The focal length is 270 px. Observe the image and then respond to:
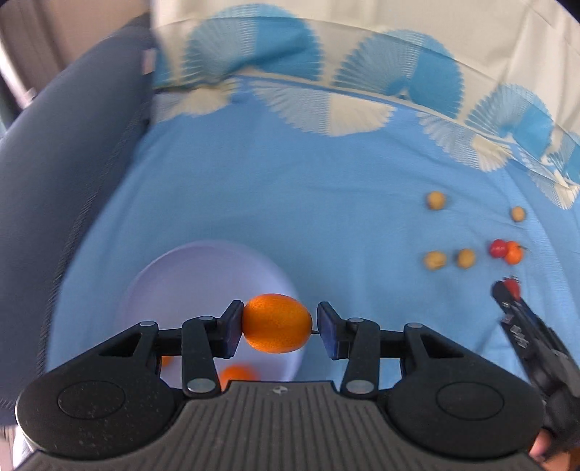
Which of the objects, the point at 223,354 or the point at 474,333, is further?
the point at 474,333

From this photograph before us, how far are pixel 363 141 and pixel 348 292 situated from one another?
0.803 ft

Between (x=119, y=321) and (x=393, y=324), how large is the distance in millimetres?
311

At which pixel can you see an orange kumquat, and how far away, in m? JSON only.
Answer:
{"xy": [276, 322], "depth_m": 0.125}

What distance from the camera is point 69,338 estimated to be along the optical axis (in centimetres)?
22.5

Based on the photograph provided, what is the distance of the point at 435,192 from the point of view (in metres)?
0.335

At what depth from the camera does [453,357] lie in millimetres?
71

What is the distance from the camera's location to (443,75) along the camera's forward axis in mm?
368

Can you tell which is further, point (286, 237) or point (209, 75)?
point (209, 75)

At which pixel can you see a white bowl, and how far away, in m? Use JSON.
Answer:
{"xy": [189, 275], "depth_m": 0.285}

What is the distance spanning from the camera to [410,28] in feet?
1.028

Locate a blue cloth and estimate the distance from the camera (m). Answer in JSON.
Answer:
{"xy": [386, 259], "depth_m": 0.312}

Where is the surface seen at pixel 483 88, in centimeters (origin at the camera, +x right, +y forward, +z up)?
(40.1, 35.9, 30.9)

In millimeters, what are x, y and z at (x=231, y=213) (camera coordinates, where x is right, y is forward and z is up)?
(-63, 333, 37)

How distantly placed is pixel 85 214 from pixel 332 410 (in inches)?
14.96

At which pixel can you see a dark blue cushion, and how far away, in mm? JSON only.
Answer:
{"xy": [69, 174], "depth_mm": 257}

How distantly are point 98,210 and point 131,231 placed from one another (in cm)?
7.2

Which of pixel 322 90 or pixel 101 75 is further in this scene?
pixel 322 90

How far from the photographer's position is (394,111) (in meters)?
0.413

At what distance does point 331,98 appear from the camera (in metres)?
0.416

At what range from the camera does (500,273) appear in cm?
30.0
